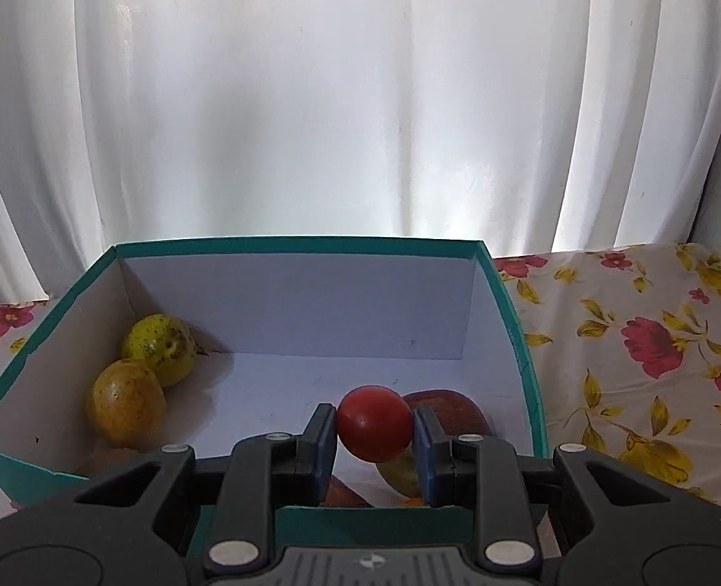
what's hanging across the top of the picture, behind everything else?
It's a white curtain.
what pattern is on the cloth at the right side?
red and yellow flowers with leaves
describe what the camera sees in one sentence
A black gripper holds a round red tomato-like object over an open white box with teal edges and several fruits inside, with a white curtain behind.
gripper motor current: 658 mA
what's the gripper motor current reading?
658 mA
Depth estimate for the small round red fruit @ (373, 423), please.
4.8 inches
